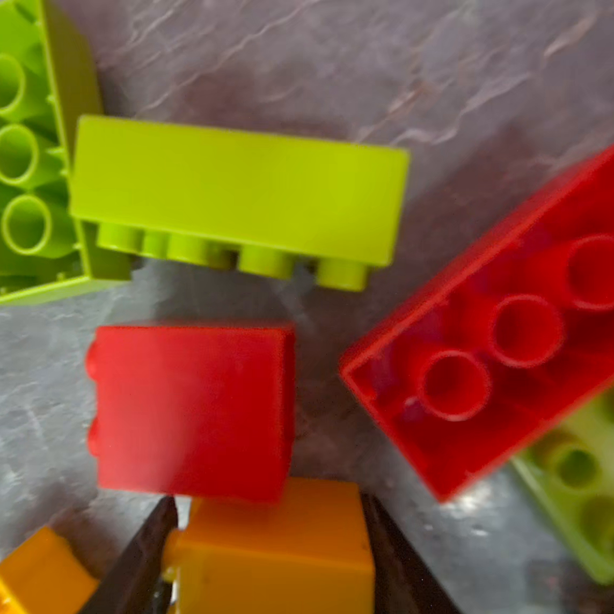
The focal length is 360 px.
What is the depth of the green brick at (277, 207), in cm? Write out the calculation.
Real size: about 6.3 cm
Edges: (71, 182), (397, 222)
Size in pixels = sqrt((397 - 71)^2 + (222 - 182)^2) = 328 px
Distance = focal length * real size / size in pixels = 360 * 6.3 / 328 = 6.9 cm
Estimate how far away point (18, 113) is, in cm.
8.7
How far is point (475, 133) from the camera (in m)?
0.088
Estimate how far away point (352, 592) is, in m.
0.066
